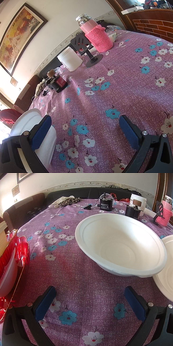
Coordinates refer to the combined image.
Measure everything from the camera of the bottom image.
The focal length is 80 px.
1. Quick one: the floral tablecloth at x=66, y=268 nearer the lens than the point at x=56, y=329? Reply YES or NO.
NO
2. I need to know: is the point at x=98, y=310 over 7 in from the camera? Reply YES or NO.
NO
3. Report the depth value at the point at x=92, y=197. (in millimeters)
1046
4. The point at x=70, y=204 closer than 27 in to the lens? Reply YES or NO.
YES
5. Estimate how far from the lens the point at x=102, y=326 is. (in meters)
0.076
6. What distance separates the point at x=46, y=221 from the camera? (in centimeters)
27.2
